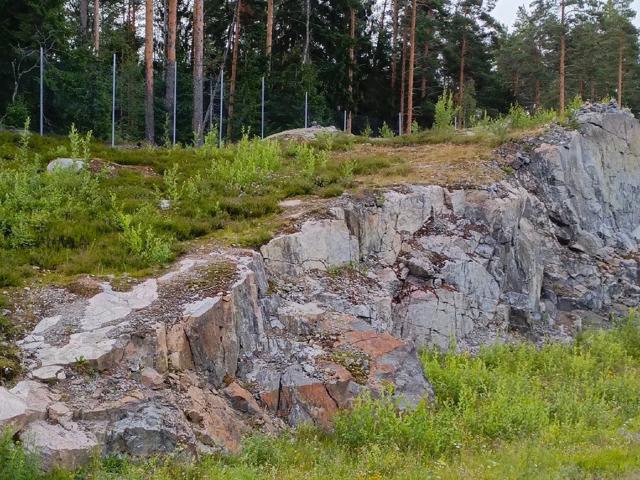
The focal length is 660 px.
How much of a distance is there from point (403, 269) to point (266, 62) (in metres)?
21.9

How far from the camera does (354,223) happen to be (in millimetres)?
14959

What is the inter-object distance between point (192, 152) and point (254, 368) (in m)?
10.3

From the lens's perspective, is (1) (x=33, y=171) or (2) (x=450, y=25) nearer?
(1) (x=33, y=171)

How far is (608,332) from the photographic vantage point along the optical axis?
17.9 meters

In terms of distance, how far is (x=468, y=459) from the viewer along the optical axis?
920 centimetres

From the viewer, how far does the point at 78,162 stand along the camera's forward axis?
15676 millimetres

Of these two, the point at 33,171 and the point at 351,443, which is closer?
the point at 351,443

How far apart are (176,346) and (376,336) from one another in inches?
160

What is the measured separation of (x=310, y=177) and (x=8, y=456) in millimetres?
10943

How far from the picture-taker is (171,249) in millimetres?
12248

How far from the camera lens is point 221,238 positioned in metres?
13.2

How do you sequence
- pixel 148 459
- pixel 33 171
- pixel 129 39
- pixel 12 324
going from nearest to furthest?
pixel 148 459 → pixel 12 324 → pixel 33 171 → pixel 129 39

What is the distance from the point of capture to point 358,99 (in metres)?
40.7

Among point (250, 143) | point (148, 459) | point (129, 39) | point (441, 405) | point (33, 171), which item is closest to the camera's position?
point (148, 459)

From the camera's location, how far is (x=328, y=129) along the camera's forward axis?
24391 millimetres

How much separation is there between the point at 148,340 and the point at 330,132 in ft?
48.0

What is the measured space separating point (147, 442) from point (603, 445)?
692 centimetres

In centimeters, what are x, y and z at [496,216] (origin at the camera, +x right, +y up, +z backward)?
(447, 57, -1762)

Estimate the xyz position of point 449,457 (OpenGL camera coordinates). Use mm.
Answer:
(1811, -3111, -9478)

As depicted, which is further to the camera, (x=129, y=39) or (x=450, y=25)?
(x=450, y=25)

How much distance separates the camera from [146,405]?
28.3 ft

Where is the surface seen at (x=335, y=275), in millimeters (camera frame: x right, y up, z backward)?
(288, -765, -13767)
